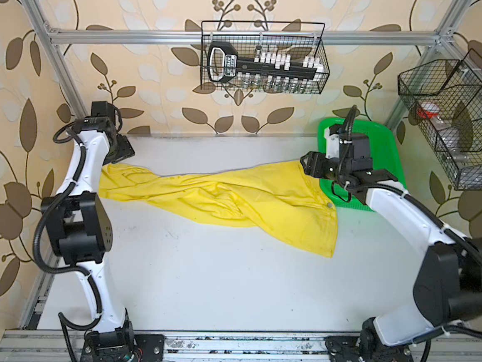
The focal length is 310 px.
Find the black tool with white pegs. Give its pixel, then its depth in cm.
(225, 63), 85.8 cm
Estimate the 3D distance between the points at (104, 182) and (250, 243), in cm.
53.8
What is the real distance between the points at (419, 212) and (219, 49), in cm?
59.9
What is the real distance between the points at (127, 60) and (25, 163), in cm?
44.4
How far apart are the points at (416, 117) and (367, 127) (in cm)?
31.5
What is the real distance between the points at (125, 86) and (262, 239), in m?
0.707
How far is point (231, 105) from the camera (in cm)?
115.5
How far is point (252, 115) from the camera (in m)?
1.202
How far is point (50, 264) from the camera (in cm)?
94.5
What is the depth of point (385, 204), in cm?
58.1
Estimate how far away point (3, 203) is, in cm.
77.7
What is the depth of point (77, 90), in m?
1.104
